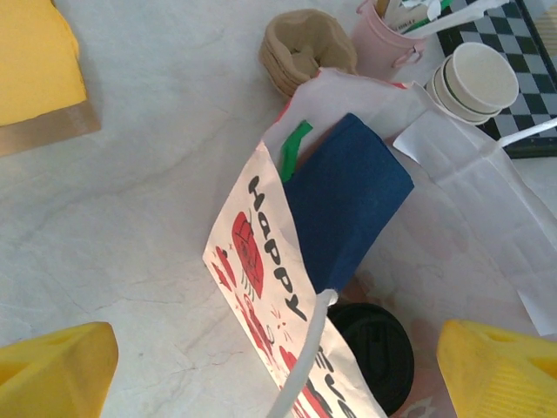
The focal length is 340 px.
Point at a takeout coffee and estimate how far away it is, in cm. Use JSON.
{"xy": [379, 349], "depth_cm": 27.0}
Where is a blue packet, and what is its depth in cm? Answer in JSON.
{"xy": [348, 205], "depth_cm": 22.7}
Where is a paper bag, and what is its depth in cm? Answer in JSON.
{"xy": [262, 262], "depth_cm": 17.4}
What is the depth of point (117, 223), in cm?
37.3
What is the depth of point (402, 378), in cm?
27.4
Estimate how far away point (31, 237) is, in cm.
34.7
